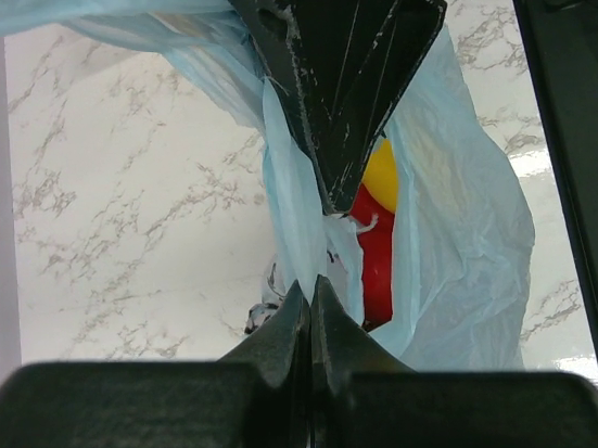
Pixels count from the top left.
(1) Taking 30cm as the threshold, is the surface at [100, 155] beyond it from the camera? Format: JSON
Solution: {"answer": true}
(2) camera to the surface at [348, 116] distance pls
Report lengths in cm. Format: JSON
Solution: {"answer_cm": 13.6}
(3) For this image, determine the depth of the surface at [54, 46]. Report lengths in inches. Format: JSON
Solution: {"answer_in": 25.0}
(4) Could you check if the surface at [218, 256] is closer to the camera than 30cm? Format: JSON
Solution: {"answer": false}
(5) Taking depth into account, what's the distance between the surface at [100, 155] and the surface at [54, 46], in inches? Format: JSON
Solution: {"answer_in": 8.0}
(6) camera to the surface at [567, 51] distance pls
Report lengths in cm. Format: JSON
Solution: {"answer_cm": 34.5}
